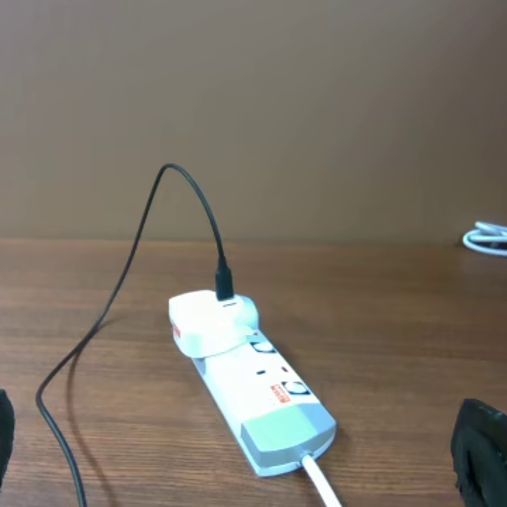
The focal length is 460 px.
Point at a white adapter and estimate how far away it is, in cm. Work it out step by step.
Pixel: (209, 323)
Endpoints: (212, 397), (279, 355)
Apparent size = sqrt((279 - 212)**2 + (397 - 355)**2) = 79 px
True size ~ 6.3 cm
Distance = focal length * true size / apparent size = 460 * 6.3 / 79 = 36.7 cm
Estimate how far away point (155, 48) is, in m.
0.55
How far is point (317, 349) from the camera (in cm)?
42.2
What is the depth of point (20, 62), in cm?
55.4
